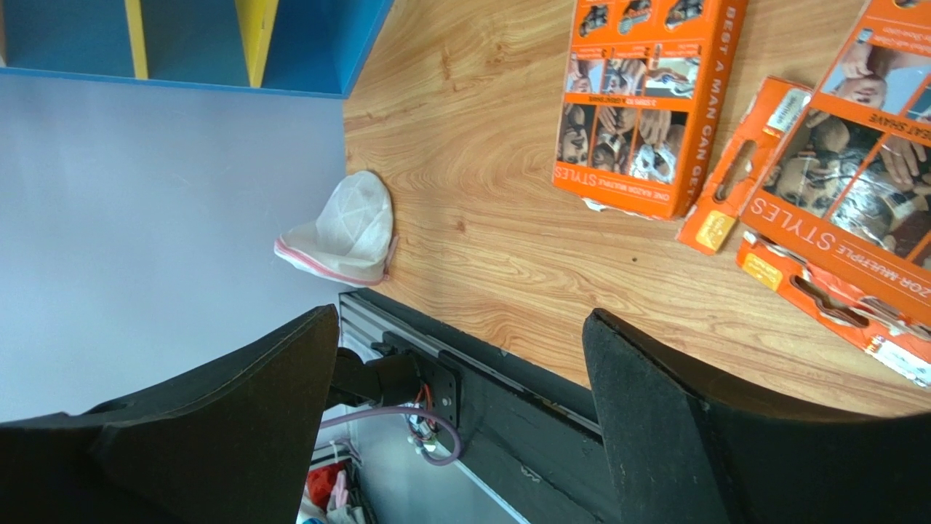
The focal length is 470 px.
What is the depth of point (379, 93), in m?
0.638
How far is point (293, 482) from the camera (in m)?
0.111
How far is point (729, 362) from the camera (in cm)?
27.2
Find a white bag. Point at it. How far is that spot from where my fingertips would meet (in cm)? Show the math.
Where the fingertips would meet: at (457, 314), depth ≈ 14.9 cm
White bag: at (340, 246), depth ≈ 64.8 cm
Ahead = object depth − fingertip depth = 64.8 − 14.9 = 49.9 cm
Right of the fingertips ≈ -16.3 cm
Down from the fingertips ≈ -3.6 cm
Total distance = √(ahead² + right² + down²) = √(49.9² + (-16.3)² + (-3.6)²) = 52.6 cm
